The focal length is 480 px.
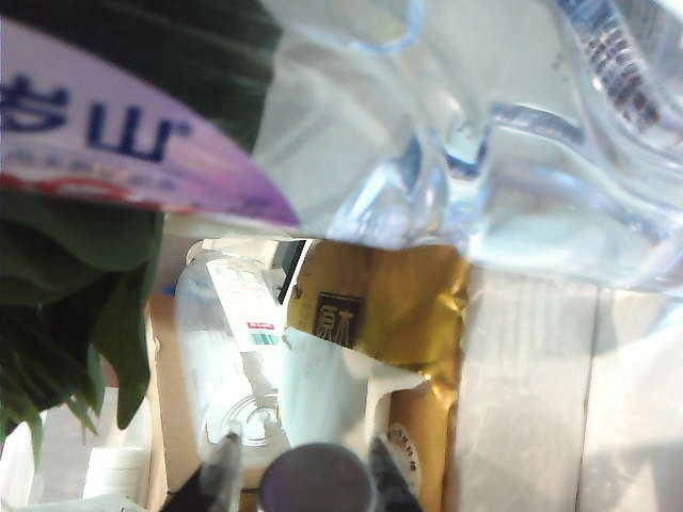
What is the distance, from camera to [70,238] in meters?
0.084

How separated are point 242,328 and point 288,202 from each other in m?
0.266

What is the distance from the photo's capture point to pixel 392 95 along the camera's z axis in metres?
0.061

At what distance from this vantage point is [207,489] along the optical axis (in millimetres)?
80

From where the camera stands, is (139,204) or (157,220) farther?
(157,220)

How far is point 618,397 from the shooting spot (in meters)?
0.150

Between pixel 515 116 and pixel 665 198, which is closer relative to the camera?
pixel 515 116

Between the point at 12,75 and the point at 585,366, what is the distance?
0.540 ft

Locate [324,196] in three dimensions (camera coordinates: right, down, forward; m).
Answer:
(-0.003, -0.008, 0.069)

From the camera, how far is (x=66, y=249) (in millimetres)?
86

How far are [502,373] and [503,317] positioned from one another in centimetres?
1.6

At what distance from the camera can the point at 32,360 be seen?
11.2 cm

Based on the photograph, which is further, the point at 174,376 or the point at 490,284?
the point at 174,376

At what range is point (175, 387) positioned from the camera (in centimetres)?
35.0

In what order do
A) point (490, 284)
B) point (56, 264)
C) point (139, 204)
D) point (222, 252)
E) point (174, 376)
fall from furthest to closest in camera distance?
point (222, 252) > point (174, 376) > point (490, 284) > point (56, 264) > point (139, 204)

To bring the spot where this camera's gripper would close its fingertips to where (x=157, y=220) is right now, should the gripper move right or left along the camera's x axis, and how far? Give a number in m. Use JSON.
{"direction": "left", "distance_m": 0.036}

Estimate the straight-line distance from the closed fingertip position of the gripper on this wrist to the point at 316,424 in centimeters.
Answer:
10.9

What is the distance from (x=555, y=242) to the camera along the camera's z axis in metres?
0.100

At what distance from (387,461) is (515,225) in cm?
4.9

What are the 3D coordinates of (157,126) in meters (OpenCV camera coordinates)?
(-0.020, -0.013, 0.051)

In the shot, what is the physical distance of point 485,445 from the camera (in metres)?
0.138

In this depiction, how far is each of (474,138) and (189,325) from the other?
1.140 feet

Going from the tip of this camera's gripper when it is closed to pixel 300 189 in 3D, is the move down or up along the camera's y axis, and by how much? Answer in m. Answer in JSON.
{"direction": "up", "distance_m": 0.046}

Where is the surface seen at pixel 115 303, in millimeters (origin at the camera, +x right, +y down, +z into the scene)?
(-56, 12, 118)

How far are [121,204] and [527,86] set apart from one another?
0.059 metres

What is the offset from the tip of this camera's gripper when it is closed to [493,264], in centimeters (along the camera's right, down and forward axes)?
(4.0, -3.5, 0.7)

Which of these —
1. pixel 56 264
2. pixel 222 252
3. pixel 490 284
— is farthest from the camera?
pixel 222 252
